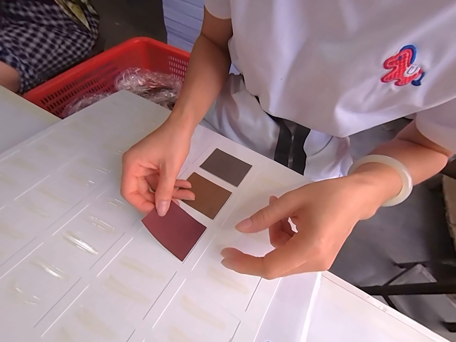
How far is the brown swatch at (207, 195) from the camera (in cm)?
28.0
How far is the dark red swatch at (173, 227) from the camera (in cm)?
24.1
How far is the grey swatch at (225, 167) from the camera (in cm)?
30.9
